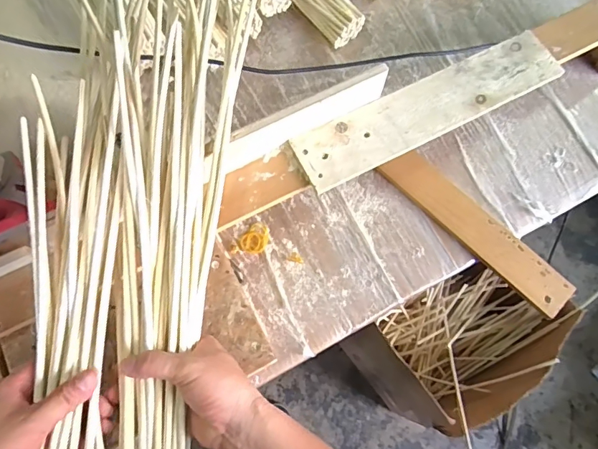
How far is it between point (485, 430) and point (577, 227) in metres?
0.690

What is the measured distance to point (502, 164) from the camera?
67.6 cm

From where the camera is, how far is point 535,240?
135.3 cm

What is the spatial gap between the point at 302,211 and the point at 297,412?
2.681 feet

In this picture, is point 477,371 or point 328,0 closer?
point 328,0

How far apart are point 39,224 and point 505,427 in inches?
52.12

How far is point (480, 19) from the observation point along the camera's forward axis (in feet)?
2.462

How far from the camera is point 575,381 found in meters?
1.316

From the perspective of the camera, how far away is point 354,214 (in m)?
0.656

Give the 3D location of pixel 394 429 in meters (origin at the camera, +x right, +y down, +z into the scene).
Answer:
(0.274, 0.586, 1.263)

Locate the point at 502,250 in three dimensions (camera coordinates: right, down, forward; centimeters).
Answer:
(28.7, 3.7, 62.1)

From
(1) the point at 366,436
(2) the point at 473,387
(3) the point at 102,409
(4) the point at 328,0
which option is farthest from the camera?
(1) the point at 366,436

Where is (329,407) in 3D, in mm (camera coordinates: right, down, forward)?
(88, 528, 1275)

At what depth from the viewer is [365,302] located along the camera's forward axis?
621 millimetres

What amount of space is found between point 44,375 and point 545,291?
613mm

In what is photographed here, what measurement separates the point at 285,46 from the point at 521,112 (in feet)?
1.305

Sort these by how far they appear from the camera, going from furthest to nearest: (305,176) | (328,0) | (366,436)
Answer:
(366,436) > (328,0) > (305,176)

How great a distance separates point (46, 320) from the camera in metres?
0.397

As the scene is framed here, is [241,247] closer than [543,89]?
Yes

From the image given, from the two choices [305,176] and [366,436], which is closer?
[305,176]

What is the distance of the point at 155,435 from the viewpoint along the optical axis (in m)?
0.389

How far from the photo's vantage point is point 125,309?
0.411 m

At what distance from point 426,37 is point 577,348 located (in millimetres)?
1099
